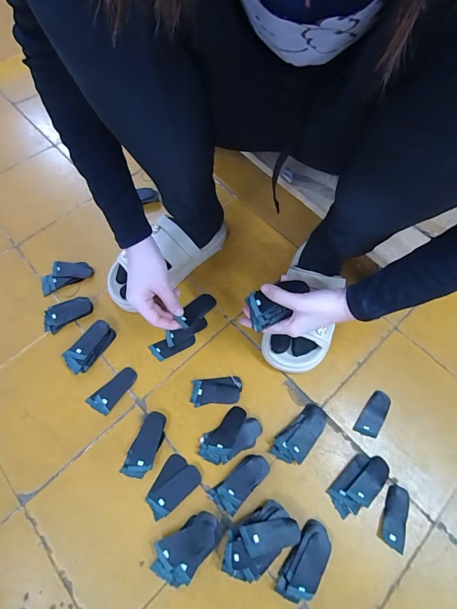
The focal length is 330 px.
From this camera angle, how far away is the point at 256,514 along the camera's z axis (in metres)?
0.455

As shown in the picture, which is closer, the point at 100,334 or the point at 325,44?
the point at 325,44

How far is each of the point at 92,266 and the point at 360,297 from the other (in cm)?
46.6

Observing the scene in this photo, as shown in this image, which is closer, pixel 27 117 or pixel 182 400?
pixel 182 400

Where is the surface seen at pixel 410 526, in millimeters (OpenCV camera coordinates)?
(243, 296, 468)

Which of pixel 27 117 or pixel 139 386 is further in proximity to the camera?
pixel 27 117

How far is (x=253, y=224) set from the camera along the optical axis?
65.9cm

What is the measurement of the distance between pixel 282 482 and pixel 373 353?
25.0 centimetres

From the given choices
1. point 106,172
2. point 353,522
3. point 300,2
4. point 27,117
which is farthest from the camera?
point 27,117

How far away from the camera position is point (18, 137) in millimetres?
742

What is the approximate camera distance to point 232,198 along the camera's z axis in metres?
0.679

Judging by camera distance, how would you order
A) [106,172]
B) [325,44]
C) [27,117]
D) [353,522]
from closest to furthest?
[325,44] → [106,172] → [353,522] → [27,117]

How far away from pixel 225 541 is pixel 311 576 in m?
0.112

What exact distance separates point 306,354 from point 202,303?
0.181m

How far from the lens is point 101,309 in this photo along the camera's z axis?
0.580 metres

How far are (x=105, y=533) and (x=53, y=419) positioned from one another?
173 mm

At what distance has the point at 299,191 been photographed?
571mm

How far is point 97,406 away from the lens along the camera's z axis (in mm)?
515

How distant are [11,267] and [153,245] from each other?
35.7cm

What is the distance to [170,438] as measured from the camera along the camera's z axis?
1.644ft

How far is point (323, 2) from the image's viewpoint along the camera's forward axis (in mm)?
215

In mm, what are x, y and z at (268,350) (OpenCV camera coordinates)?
(62, 71, 526)

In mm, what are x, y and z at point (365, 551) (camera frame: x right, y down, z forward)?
(177, 320, 454)
